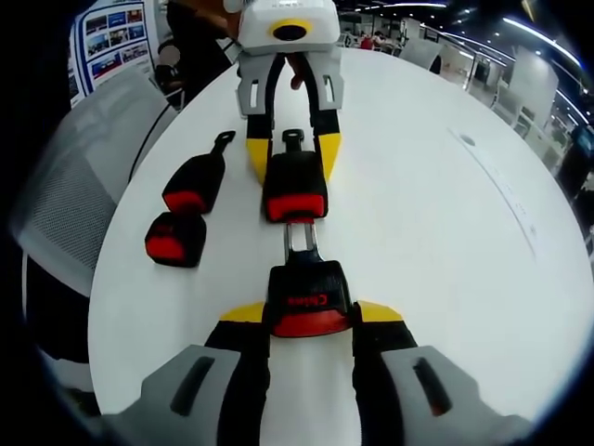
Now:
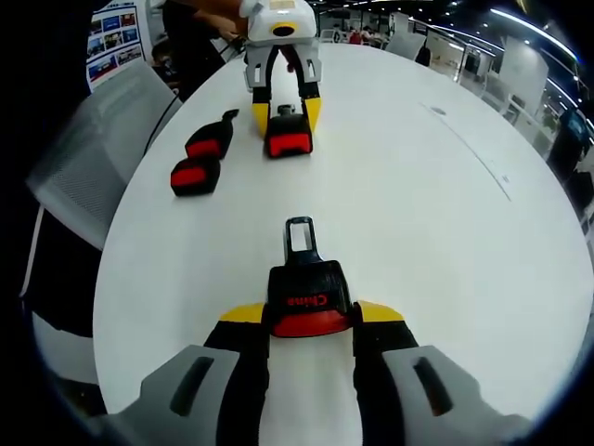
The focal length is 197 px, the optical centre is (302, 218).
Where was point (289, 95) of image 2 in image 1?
[298, 115]
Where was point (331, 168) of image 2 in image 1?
[351, 240]
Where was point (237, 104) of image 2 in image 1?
[233, 124]
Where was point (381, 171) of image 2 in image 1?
[412, 242]
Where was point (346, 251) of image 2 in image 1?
hidden
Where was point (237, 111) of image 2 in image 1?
[233, 135]
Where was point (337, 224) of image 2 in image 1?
hidden
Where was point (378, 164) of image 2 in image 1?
[408, 232]
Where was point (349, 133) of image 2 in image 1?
[372, 178]
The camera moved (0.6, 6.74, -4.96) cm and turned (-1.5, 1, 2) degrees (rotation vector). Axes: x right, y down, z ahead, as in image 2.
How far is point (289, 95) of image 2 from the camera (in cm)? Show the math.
In image 1: (298, 115)
Lens distortion: too large to triangulate
Estimated depth ≈ 34.9 cm
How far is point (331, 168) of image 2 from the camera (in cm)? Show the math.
In image 1: (351, 240)
Lens distortion: small
Corrected for the turn = (351, 240) rotated by (1.5, -1, -2) degrees = (348, 233)
Disparity in y = 233 - 168 = 65 px
Pixels from centre = 233 - 218 = 15 px
Depth = (focal length * move down - pixels from centre * move ahead) / disparity = (197 * 6.74 - 15 * (-4.96)) / 65 = (1327.78 - (-74.4)) / 65 = 1402.18 / 65 = 21.6 cm
